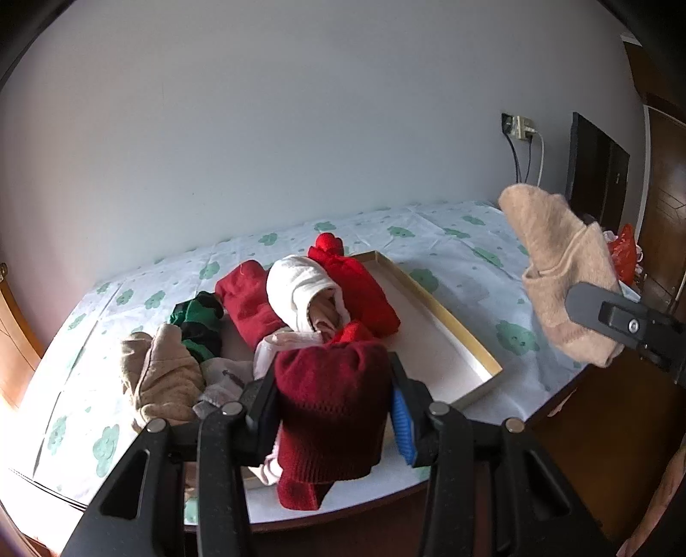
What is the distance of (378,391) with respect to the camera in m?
0.094

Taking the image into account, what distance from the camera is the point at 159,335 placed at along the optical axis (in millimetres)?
172

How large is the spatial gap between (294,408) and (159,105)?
658 mm

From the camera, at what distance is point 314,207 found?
60.7 cm

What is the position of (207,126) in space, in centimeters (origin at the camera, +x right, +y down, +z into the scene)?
(-27.9, -36.5, 43.9)

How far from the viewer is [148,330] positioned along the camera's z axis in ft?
1.082

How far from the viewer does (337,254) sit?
320 mm

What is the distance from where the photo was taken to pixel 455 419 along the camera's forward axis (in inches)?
2.71

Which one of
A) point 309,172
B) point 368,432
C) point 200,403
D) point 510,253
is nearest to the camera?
point 368,432

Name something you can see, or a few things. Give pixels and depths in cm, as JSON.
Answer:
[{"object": "clover-print cloth", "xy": [472, 240], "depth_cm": 46.2}]

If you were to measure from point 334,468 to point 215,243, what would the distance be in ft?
2.003

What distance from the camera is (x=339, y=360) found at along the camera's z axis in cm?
10.0

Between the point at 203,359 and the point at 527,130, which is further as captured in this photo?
the point at 527,130

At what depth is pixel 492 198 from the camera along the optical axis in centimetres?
70.4

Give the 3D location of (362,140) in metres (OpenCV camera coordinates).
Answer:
(0.066, -0.360, 0.542)

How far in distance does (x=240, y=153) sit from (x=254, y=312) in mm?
416

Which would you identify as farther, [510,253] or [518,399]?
[510,253]

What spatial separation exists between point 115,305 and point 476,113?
102.8 cm
